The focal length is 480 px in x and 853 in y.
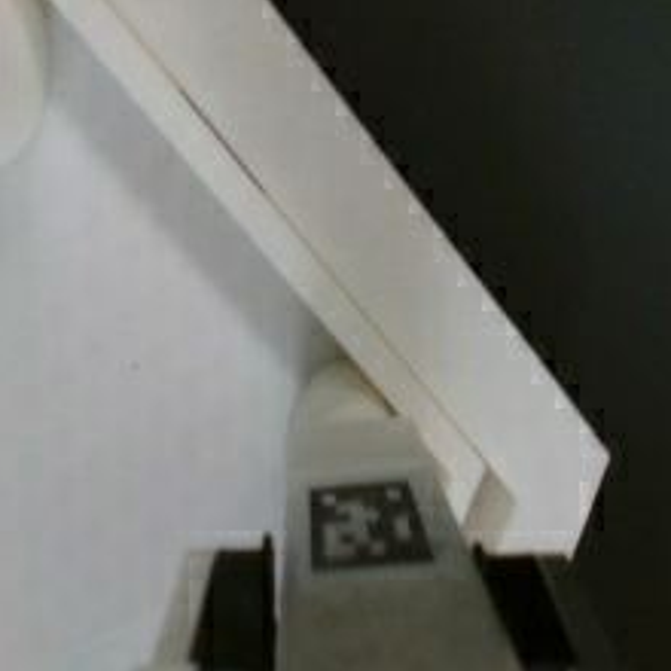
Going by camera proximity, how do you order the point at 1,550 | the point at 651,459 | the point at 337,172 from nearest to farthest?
the point at 337,172, the point at 1,550, the point at 651,459

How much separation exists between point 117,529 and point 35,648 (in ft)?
0.10

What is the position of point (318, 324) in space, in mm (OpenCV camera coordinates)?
(-5, -2, 142)

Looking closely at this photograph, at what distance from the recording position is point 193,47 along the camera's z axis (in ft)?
0.35

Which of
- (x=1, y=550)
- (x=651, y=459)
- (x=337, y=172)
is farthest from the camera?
(x=651, y=459)

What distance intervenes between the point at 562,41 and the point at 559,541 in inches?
3.23

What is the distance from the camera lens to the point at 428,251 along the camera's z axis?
0.12 m

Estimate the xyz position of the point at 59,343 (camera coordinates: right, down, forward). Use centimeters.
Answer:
(-7.6, 0.1, 13.5)

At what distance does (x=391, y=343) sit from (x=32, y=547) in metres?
0.11

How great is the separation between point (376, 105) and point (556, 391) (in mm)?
66

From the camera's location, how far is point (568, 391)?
0.16 meters

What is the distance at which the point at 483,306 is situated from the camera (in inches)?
4.71

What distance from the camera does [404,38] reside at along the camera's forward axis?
0.14 metres

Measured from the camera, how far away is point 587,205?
15.0cm

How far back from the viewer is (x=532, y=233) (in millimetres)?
148

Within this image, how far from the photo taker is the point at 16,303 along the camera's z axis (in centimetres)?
13.3

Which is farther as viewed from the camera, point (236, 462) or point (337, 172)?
point (236, 462)

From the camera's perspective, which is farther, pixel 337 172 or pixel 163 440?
pixel 163 440

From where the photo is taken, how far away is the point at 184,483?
5.62 inches

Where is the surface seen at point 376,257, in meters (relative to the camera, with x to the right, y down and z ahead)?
(0.010, -0.011, 0.116)

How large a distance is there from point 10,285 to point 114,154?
35 mm

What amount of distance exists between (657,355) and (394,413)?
3.82 inches
